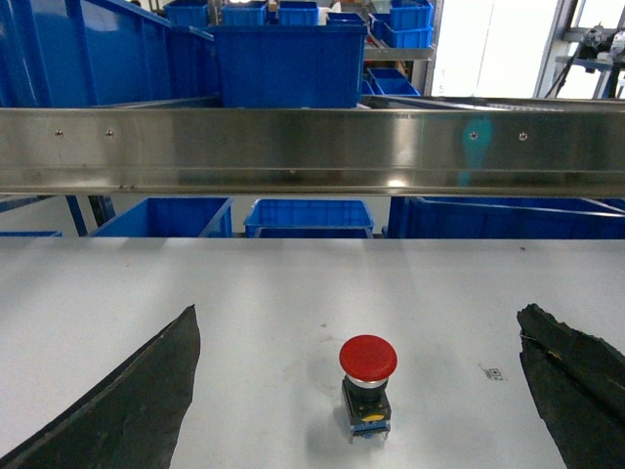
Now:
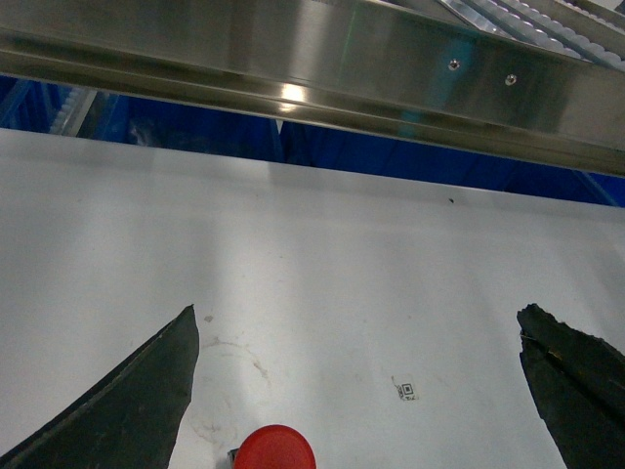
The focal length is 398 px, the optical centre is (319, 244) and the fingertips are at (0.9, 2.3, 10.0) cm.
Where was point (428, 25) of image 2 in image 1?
[449, 115]
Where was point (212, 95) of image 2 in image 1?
[321, 189]
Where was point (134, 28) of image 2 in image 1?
[262, 155]
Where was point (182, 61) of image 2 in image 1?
[297, 168]
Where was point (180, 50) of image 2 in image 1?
[295, 163]
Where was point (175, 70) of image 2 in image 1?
[293, 180]
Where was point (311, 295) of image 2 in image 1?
[401, 312]
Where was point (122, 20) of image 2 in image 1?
[253, 151]
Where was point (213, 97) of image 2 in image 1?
[320, 190]
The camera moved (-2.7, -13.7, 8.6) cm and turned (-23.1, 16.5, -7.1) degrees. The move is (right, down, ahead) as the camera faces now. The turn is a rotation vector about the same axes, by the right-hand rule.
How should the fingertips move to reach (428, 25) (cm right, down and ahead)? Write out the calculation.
In image 1: (449, 115)
Lens distortion: small
With the camera's turn undone = (449, 115) rotated by (23.1, -16.5, 7.1) degrees = (373, -71)
Parallax in y = -71 - 25 = -96 px
Pixels from centre = -71 - 244 = -315 px
Depth = (focal length * move down - pixels from centre * move ahead) / parallax = (398 * (-13.7) - (-315) * 8.6) / (-96) = (-5452.6 - (-2709)) / (-96) = -2743.6 / (-96) = 28.6 cm
Right of the camera: about 7.9 cm
Down from the camera: about -16.0 cm
Offset = (right, down, depth) - fingertips = (7.9, -16.0, 28.6) - (0.9, 2.3, 10.0) = (7.0, -18.3, 18.6) cm
Between the fingers? no
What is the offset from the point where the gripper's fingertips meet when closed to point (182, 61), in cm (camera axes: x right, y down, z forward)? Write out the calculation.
In image 1: (297, 168)
Lens distortion: small
With the camera's turn undone = (297, 168) rotated by (23.1, -16.5, 7.1) degrees = (183, -48)
Parallax in y = -48 - 61 = -109 px
Pixels from centre = -48 - 244 = -292 px
Depth = (focal length * move down - pixels from centre * move ahead) / parallax = (398 * (-13.7) - (-292) * 8.6) / (-109) = (-5452.6 - (-2511.2)) / (-109) = -2941.4 / (-109) = 27.0 cm
Right of the camera: about -9.4 cm
Down from the camera: about -12.6 cm
Offset = (right, down, depth) - fingertips = (-9.4, -12.6, 27.0) - (0.9, 2.3, 10.0) = (-10.3, -14.9, 17.0) cm
Between the fingers? no
